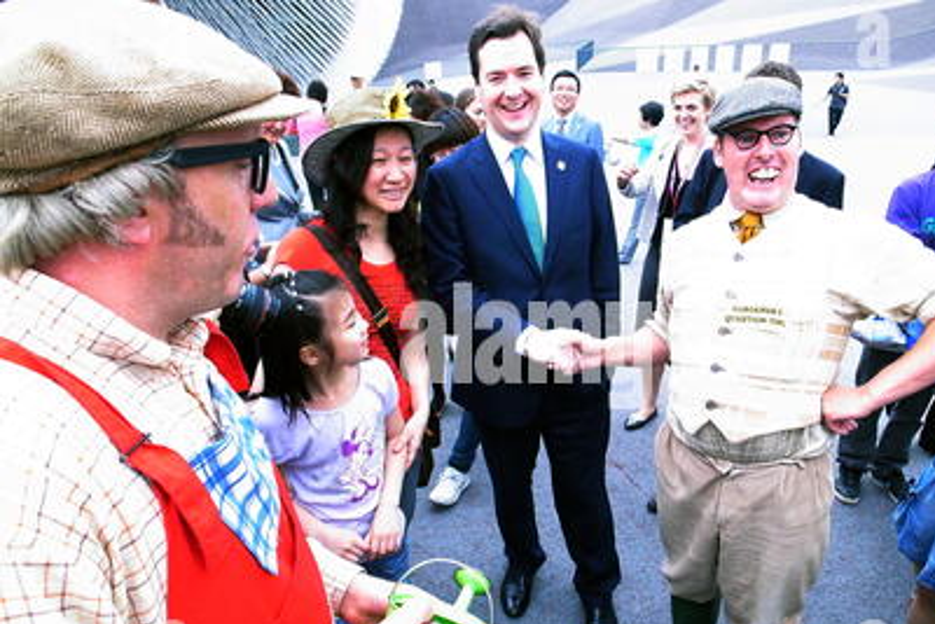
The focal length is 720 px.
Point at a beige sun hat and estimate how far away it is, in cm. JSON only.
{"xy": [361, 120], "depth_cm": 208.5}
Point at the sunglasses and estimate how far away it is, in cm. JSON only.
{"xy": [227, 155], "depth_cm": 105.2}
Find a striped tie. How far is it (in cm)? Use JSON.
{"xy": [527, 206], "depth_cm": 220.5}
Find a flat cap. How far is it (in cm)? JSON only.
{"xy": [756, 104], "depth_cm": 166.2}
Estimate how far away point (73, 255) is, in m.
0.990
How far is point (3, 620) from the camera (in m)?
0.839
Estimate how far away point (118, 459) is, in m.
0.950
